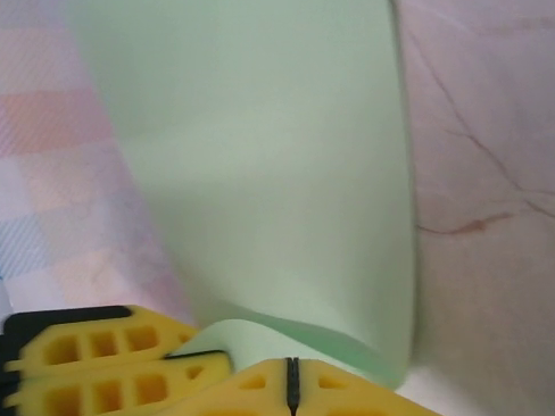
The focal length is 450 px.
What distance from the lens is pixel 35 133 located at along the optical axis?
0.271 m

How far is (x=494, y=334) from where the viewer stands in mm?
78

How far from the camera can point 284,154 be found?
107 millimetres

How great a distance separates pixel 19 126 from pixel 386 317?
0.941 ft

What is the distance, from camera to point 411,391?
9.8 cm

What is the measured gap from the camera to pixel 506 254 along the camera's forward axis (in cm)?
7.2

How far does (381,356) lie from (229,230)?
59 mm

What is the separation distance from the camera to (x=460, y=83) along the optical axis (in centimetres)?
7.1

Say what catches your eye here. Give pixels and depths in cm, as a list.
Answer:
- sheet (271, 147): 11.0 cm

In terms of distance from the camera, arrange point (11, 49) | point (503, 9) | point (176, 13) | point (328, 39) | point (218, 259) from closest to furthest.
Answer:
point (503, 9)
point (328, 39)
point (176, 13)
point (218, 259)
point (11, 49)

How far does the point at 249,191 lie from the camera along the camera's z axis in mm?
122

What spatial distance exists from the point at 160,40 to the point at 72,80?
8.6 centimetres

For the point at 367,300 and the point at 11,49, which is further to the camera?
the point at 11,49

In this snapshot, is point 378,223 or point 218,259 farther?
point 218,259

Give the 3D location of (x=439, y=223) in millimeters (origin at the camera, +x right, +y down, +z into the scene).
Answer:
(30, 3, 81)

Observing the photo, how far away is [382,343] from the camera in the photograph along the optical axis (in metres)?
0.100

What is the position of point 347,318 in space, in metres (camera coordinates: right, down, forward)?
(0.017, 0.027, 0.107)
